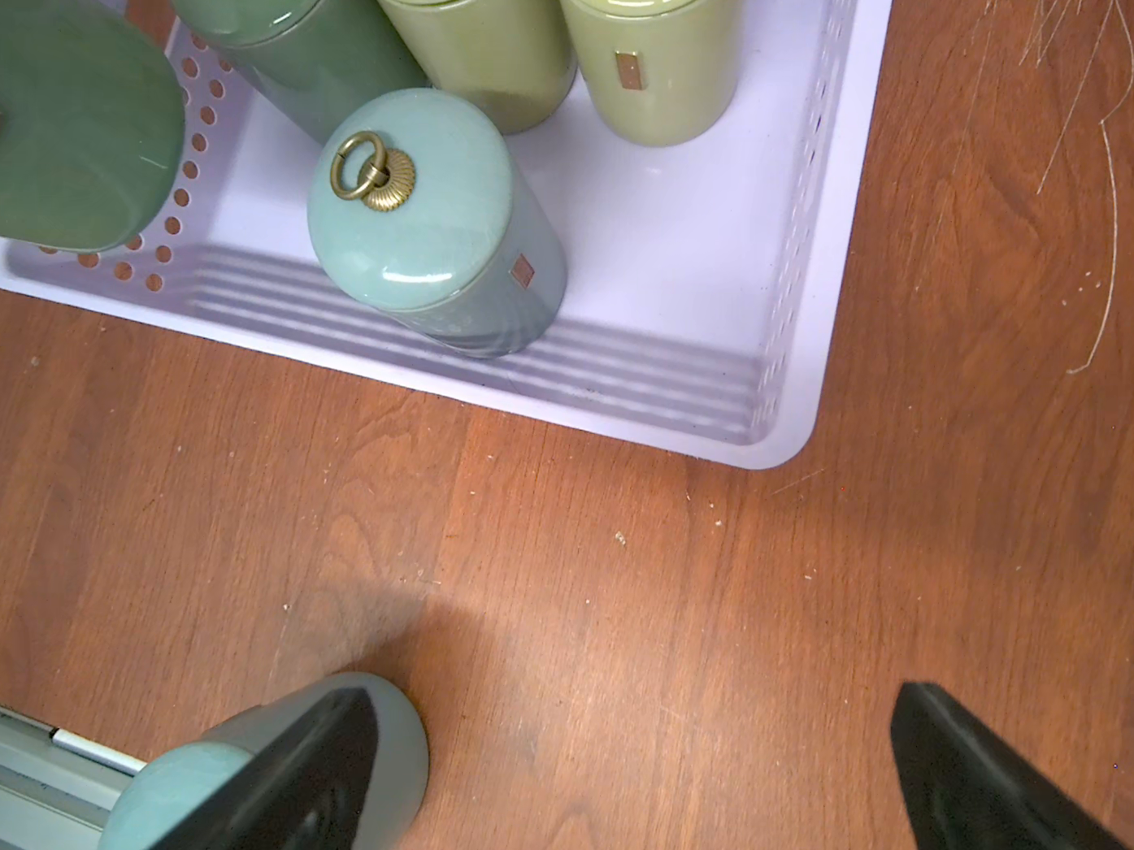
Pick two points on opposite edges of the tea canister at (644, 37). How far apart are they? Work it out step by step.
Real span ≈ 7.0 cm
Edge pixels: (571, 37), (740, 37)
Apparent span = 740 - 571 = 169 px
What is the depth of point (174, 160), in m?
0.190
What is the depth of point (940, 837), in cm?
8.1
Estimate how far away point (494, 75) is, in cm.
24.9
